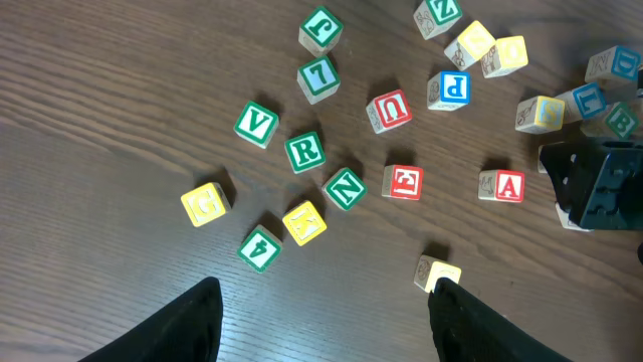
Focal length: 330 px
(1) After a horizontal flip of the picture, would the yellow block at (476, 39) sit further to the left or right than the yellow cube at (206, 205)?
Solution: left
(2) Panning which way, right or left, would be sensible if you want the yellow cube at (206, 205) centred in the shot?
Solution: left
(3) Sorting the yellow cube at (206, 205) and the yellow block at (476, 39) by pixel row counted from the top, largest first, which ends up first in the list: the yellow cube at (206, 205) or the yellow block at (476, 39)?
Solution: the yellow cube
